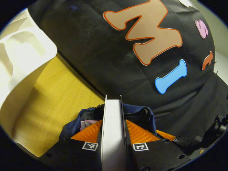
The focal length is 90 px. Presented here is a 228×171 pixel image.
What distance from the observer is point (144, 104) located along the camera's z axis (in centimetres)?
60.4

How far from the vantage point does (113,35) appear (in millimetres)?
303

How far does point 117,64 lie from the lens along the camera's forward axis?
1.313 feet

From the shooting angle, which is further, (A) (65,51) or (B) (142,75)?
(B) (142,75)

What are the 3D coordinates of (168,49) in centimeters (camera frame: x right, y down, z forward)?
(28.0, -20.7, 35.1)

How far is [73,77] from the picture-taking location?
420 millimetres

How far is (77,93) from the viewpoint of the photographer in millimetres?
391

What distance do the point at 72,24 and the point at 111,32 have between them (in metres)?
0.194

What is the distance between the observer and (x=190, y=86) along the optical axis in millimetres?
549

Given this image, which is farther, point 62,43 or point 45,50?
point 62,43

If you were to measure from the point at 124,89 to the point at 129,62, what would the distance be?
18.9 cm

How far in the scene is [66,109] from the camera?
0.287m

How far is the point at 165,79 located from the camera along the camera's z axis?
1.607 ft

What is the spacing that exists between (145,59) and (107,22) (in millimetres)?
261

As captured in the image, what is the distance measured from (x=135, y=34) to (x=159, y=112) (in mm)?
692

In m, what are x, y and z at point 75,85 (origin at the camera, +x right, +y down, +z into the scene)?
(-0.191, 0.001, 0.411)
